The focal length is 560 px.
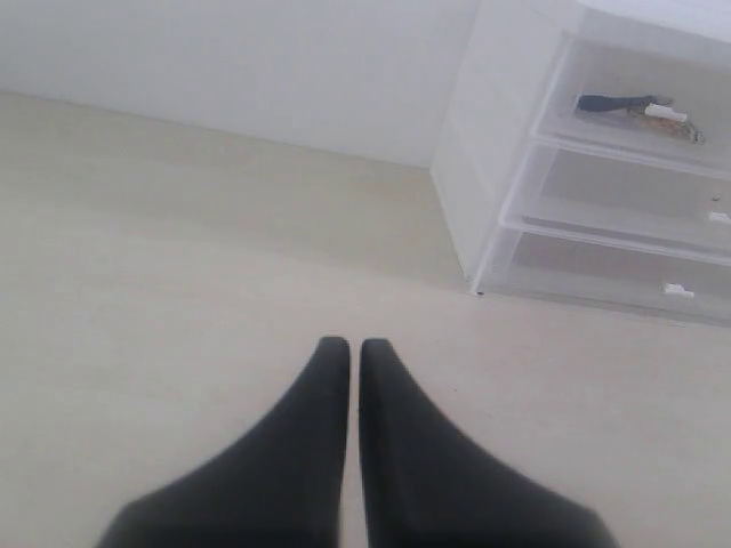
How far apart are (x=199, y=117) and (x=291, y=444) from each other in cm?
65.6

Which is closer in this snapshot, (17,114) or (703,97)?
(703,97)

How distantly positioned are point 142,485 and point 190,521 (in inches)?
10.56

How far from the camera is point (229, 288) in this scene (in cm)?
43.3

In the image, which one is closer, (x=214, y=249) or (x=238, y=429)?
(x=238, y=429)

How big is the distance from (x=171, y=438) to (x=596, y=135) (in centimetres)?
35.8

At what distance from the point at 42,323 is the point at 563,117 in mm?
386

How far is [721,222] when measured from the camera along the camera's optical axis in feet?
1.55

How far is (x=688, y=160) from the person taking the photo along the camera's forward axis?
0.44 meters

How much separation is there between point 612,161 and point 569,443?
0.21 metres

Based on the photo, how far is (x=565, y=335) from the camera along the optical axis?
0.47 m

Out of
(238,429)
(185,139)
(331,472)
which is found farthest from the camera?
(185,139)

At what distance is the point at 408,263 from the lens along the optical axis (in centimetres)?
51.8

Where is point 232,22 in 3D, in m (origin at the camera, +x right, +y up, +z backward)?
(-0.142, 0.246, -0.614)

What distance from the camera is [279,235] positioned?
1.687 ft

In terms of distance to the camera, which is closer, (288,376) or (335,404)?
(335,404)

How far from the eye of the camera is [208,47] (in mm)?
629

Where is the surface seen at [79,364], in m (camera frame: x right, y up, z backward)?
(-0.171, -0.070, -0.342)

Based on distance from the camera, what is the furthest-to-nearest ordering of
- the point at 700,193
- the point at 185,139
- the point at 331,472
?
the point at 185,139, the point at 700,193, the point at 331,472

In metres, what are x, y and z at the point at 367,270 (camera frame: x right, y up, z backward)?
(0.003, -0.019, -0.494)

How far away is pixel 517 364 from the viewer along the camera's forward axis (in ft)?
1.39

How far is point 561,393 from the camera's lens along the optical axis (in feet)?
1.34

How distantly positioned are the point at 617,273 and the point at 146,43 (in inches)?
21.26
